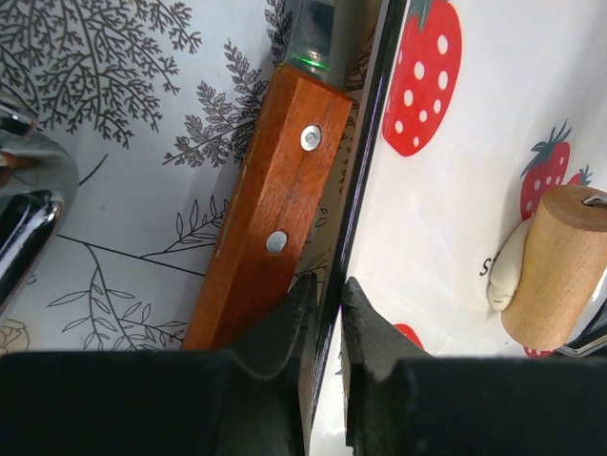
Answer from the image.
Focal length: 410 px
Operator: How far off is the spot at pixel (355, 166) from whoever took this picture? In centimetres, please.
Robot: Approximately 12.9cm.
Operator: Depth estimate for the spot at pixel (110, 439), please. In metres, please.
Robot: About 0.031m.
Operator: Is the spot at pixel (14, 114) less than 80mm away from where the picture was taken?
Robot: yes
